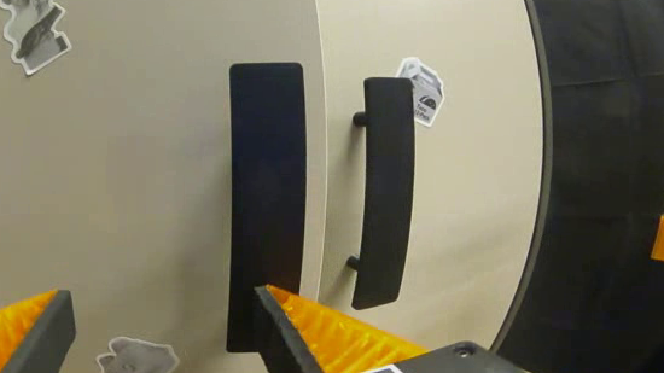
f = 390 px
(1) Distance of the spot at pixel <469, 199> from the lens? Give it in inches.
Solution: 10.9 in
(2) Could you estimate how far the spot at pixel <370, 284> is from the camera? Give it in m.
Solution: 0.203 m
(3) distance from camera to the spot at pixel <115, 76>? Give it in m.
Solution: 0.148 m
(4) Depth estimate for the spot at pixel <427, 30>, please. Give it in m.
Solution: 0.246 m
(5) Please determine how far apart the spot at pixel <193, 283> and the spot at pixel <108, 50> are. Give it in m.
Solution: 0.137 m
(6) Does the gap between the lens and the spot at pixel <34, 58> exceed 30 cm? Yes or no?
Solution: no
